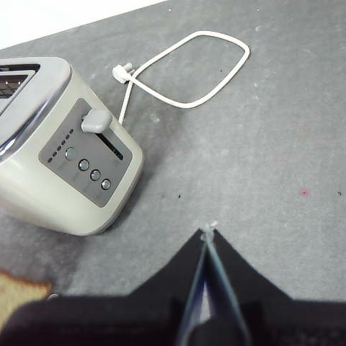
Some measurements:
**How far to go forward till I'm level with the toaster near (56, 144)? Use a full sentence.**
The approach depth from the fingertips to the toaster near (56, 144) is about 20.3 cm.

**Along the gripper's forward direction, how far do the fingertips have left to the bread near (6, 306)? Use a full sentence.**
Ignoring sideways offset, the bread near (6, 306) is ahead of the fingertips along the approach axis by 19.2 cm.

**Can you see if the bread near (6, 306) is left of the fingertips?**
yes

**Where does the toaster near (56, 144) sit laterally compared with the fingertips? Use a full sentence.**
Measured left/right from the fingertips, the toaster near (56, 144) sits 15.7 cm to the left.

